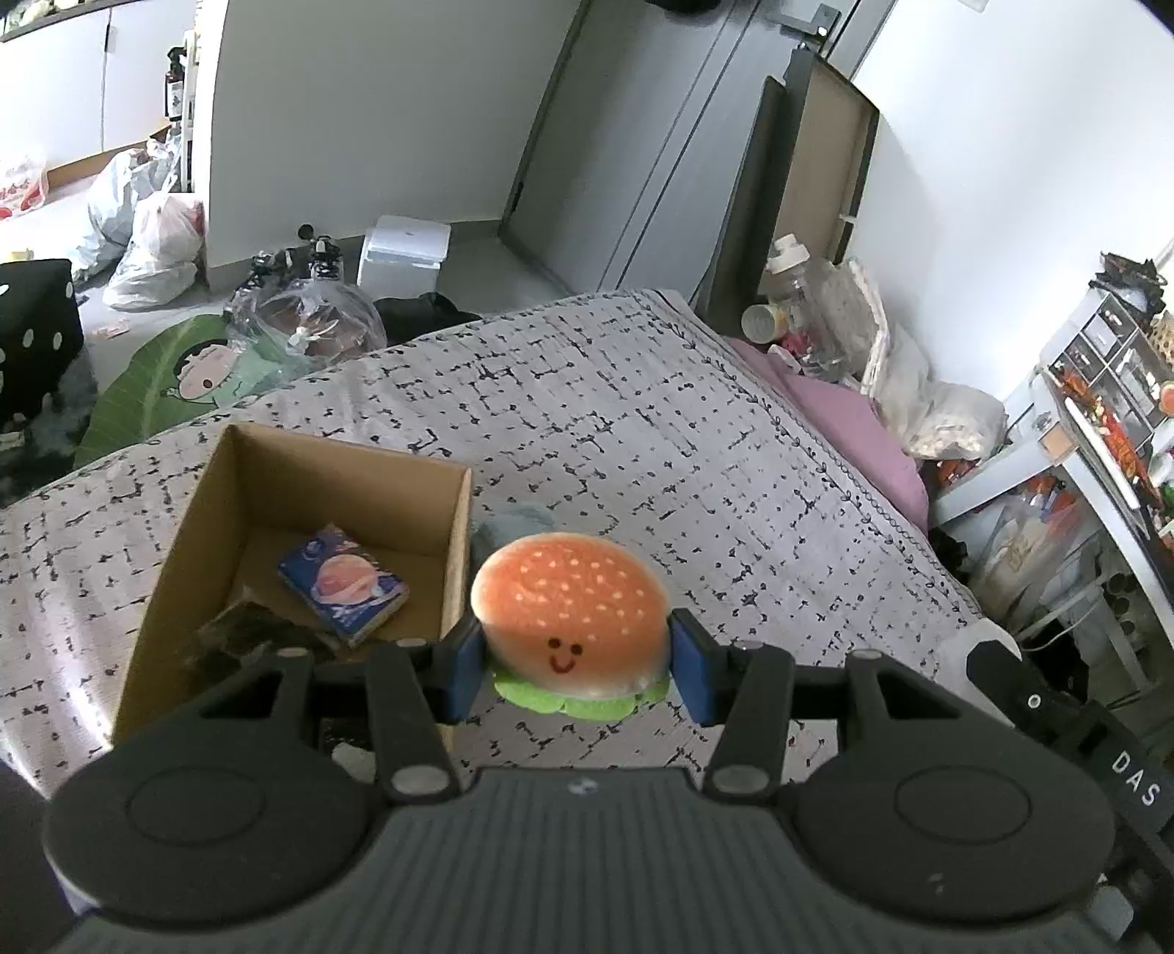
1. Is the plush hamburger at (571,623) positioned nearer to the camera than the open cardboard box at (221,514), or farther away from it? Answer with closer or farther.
Closer.
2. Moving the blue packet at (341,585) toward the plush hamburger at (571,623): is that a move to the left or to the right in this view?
Right.
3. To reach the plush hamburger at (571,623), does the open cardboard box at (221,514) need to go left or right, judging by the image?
Right.
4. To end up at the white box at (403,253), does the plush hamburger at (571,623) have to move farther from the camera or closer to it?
Farther.
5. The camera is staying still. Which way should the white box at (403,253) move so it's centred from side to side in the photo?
Right.
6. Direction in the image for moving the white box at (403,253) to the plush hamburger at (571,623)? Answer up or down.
Down.
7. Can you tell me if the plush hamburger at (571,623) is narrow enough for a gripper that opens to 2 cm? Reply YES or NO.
NO.
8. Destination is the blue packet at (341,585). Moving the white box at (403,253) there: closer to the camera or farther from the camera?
Closer.
